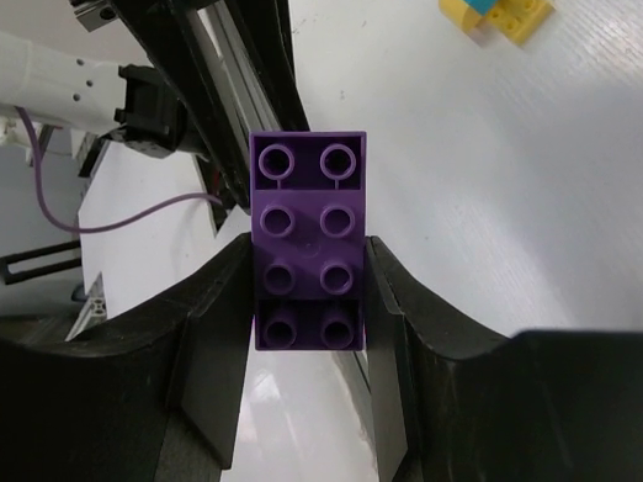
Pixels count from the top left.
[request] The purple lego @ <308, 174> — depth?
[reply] Approximately 129 millimetres.
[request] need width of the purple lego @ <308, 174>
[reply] That'd be about 30 millimetres.
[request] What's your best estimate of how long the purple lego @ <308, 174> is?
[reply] About 60 millimetres, I think.
